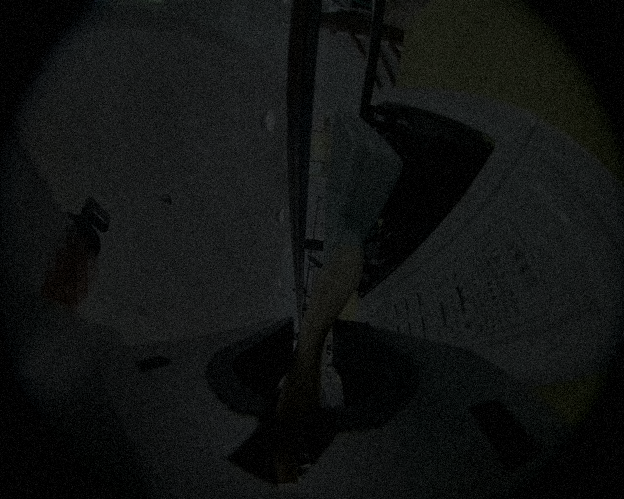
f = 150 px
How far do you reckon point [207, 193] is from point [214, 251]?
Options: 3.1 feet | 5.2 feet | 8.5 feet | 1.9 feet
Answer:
5.2 feet
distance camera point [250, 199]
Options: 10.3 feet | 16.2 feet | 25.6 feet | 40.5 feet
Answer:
16.2 feet
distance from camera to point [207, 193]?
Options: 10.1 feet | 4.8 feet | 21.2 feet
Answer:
10.1 feet
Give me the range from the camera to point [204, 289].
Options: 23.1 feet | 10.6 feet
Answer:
10.6 feet
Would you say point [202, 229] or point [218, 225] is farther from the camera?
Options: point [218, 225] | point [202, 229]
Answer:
point [218, 225]
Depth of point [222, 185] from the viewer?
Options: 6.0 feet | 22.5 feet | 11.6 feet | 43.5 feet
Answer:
11.6 feet
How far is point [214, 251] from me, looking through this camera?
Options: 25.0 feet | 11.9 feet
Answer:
11.9 feet
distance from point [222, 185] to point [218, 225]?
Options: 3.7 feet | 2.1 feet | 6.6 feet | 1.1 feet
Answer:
3.7 feet
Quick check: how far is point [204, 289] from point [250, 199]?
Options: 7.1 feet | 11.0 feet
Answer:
11.0 feet
